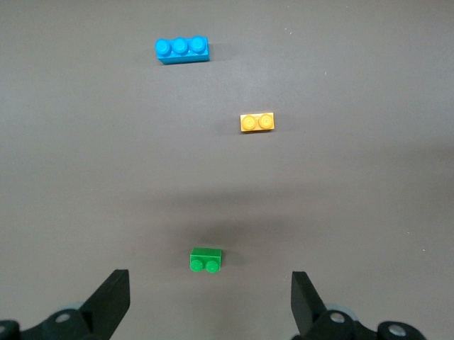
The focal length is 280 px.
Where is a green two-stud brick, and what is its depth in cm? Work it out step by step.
Pixel: (203, 258)
Endpoints: (190, 259), (221, 261)
Span in pixels = √((221 - 190)² + (261 - 259)²) = 31 px
Actual span ≈ 6.5 cm
Depth = focal length · actual span / span in pixels = 280 · 6.5 / 31 = 58.7 cm
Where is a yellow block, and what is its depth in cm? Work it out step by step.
Pixel: (252, 122)
Endpoints: (240, 123), (273, 120)
Span in pixels = √((273 - 240)² + (123 - 120)²) = 33 px
Actual span ≈ 6.2 cm
Depth = focal length · actual span / span in pixels = 280 · 6.2 / 33 = 52.6 cm
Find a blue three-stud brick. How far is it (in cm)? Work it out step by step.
Pixel: (180, 49)
Endpoints: (156, 52), (208, 48)
Span in pixels = √((208 - 156)² + (52 - 48)²) = 52 px
Actual span ≈ 9.4 cm
Depth = focal length · actual span / span in pixels = 280 · 9.4 / 52 = 50.6 cm
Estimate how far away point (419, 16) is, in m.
0.52
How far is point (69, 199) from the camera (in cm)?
59.1
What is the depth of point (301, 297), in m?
0.13
